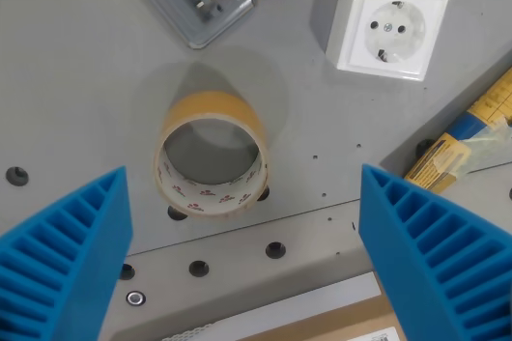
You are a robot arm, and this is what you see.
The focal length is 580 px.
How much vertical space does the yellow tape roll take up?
0.05 m

